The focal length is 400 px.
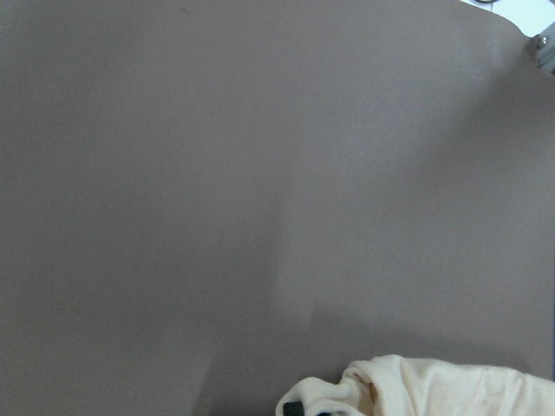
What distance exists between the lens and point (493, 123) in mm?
283

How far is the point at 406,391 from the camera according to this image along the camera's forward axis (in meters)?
0.186

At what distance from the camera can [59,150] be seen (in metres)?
0.197

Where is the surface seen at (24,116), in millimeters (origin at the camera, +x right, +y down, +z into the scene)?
(-124, -46, 197)

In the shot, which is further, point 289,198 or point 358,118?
point 358,118

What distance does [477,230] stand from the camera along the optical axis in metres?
0.251

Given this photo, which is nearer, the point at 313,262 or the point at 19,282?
the point at 19,282

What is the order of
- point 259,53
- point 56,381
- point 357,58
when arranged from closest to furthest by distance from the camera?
1. point 56,381
2. point 259,53
3. point 357,58

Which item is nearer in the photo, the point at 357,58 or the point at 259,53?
the point at 259,53

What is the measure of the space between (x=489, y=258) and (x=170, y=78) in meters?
0.217

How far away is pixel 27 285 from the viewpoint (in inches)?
6.92

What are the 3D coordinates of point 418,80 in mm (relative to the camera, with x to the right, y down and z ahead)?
(96, -89, 275)

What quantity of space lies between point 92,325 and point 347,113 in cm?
18.3

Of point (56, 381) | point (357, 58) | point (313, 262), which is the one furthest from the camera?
point (357, 58)

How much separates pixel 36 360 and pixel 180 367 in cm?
6.0

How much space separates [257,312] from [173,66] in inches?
5.63

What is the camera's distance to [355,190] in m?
0.236

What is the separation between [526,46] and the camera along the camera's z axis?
1.039ft

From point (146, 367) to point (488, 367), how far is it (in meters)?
0.167

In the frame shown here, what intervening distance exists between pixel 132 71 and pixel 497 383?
0.822ft

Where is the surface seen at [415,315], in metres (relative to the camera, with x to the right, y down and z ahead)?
(0.076, 0.058, 0.223)

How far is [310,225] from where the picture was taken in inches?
8.72

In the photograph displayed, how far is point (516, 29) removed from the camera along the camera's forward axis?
31.9 cm
